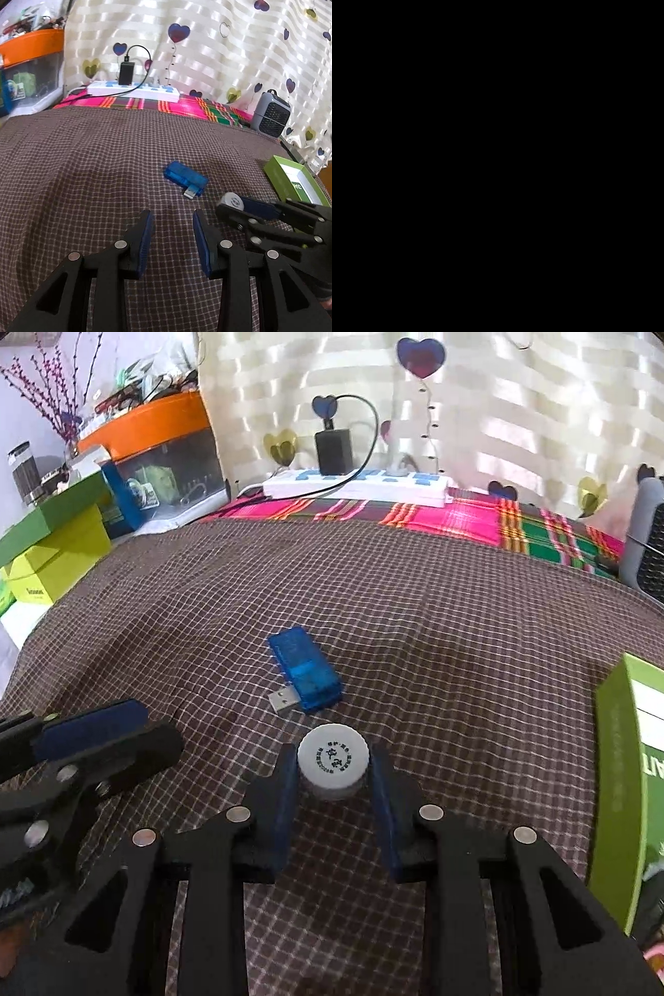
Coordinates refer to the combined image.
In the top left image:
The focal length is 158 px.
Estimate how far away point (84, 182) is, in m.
0.160
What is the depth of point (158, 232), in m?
0.144
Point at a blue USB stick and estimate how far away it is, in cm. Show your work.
Pixel: (186, 179)
Edge pixels: (165, 168), (203, 191)
Span in the image = sqrt((203 - 165)**2 + (191 - 168)**2) = 44 px
True span ~ 5.3 cm
Depth = focal length * true span / span in the image = 158 * 5.3 / 44 = 19.0 cm
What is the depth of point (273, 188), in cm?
23.7
